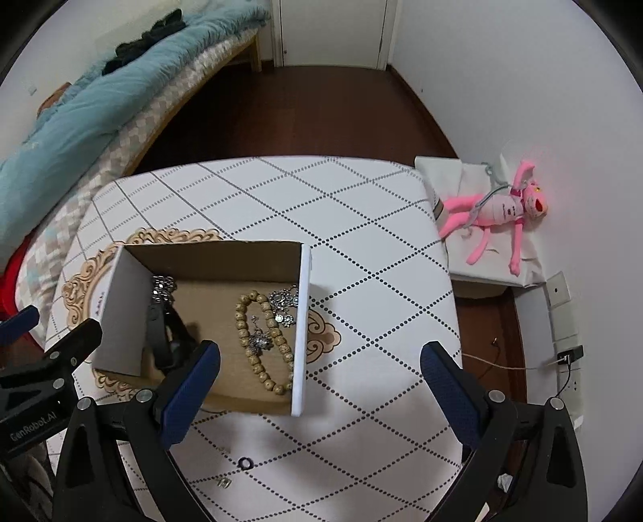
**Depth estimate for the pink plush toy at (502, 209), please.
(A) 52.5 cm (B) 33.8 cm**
(A) 52.5 cm

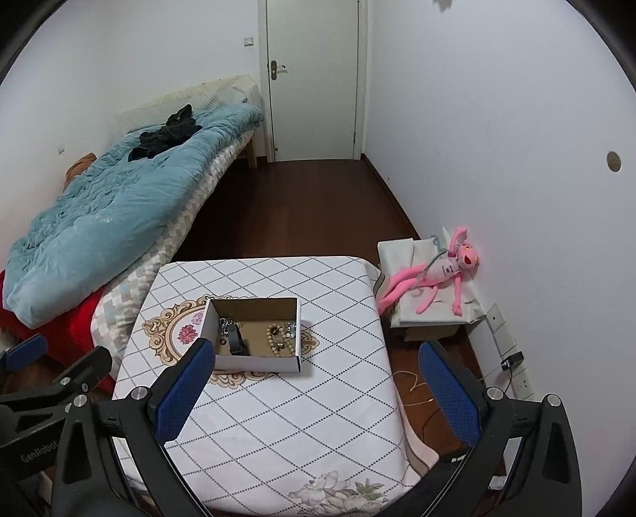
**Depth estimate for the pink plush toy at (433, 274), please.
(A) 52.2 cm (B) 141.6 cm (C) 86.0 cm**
(C) 86.0 cm

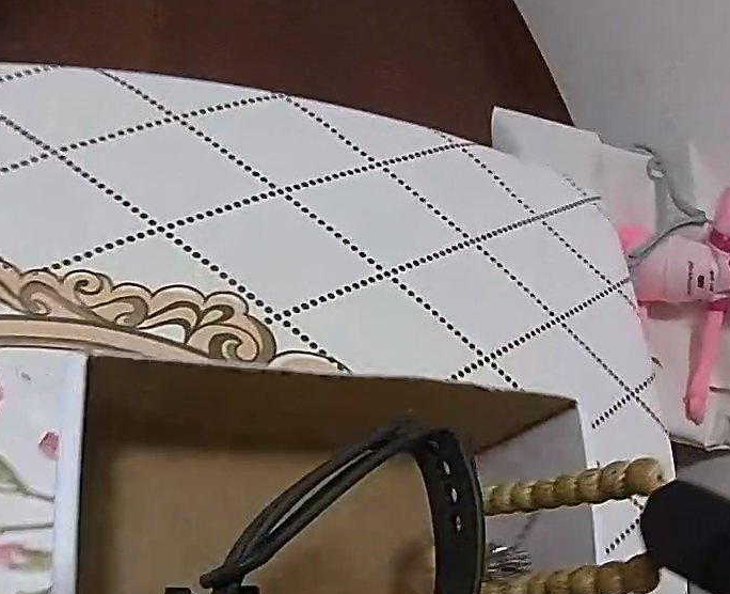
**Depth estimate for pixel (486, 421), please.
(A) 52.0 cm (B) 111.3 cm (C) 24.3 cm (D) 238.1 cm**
(C) 24.3 cm

